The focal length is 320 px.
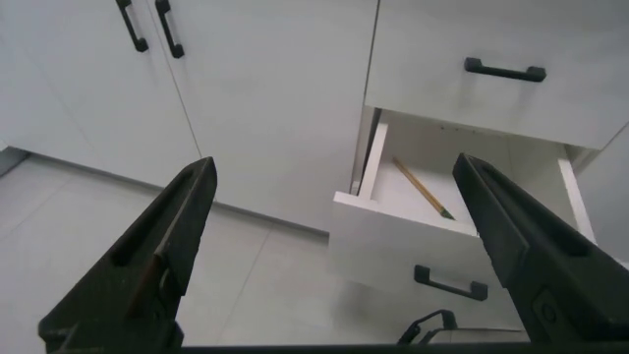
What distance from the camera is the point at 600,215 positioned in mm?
601

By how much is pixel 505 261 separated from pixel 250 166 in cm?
73.7

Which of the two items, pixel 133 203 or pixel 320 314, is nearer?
pixel 320 314

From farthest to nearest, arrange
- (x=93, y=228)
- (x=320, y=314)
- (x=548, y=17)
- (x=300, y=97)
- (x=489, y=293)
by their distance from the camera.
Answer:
(x=93, y=228)
(x=320, y=314)
(x=300, y=97)
(x=489, y=293)
(x=548, y=17)

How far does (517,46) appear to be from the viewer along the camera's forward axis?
1.426ft

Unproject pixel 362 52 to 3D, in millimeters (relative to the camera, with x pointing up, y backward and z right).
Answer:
(198, -508, 80)

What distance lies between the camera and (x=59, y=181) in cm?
115.2

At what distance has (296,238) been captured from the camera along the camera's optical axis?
1014 millimetres

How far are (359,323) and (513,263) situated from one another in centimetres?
84.7

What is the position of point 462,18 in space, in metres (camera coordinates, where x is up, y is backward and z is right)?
(0.214, -0.430, 0.202)

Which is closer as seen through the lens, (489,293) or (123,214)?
(489,293)

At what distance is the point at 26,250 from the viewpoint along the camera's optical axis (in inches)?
38.90

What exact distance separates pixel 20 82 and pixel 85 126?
174 mm

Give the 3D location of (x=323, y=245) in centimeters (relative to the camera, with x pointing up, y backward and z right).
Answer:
(-20.3, -99.9, 3.9)

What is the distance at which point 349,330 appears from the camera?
0.842m

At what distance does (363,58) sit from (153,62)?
420 millimetres

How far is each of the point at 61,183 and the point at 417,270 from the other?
1245 mm

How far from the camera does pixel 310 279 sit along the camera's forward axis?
3.055ft

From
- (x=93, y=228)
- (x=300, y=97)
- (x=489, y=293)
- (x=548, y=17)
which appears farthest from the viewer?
(x=93, y=228)

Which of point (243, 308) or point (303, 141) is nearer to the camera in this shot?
point (303, 141)

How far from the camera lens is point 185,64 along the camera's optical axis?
0.629 m

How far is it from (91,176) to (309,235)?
817 mm

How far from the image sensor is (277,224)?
1.046 meters
